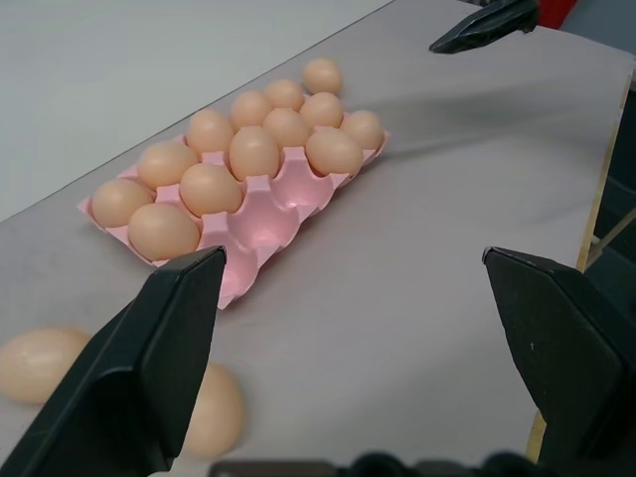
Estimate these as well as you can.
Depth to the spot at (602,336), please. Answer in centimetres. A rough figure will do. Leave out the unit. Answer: 6
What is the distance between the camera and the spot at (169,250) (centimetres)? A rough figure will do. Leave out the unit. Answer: 24
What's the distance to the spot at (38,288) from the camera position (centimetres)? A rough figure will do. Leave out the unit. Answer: 24
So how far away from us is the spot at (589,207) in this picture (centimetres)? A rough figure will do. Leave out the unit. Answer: 34
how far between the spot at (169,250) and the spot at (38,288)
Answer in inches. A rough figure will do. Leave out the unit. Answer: 3
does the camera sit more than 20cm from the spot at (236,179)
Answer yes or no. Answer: Yes.
